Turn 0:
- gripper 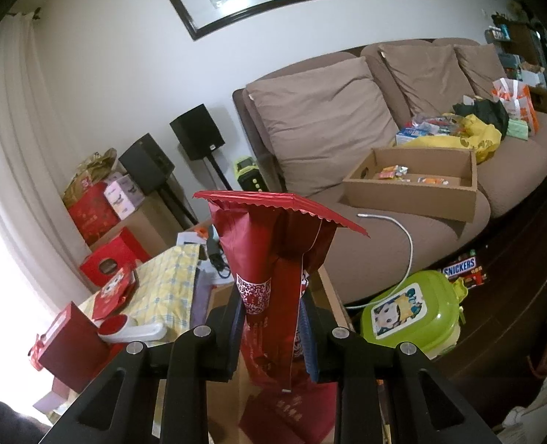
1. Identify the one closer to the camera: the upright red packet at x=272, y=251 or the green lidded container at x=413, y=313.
upright red packet
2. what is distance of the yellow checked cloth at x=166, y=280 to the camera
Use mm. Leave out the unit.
390
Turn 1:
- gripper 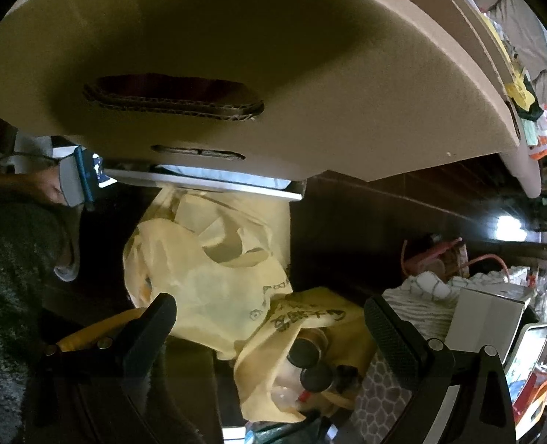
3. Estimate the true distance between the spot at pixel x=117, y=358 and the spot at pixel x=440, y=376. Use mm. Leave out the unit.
100
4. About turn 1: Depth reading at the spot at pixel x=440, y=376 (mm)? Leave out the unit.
43
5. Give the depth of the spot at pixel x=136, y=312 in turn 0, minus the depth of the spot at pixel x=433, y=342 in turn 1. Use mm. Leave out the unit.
285
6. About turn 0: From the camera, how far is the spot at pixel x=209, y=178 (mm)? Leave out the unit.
1162
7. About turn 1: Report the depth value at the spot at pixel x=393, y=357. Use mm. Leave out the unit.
68
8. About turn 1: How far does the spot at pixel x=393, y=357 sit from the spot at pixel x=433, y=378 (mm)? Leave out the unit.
25
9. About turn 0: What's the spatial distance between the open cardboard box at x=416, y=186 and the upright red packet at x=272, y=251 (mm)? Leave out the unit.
502
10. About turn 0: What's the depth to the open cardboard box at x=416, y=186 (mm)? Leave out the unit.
452
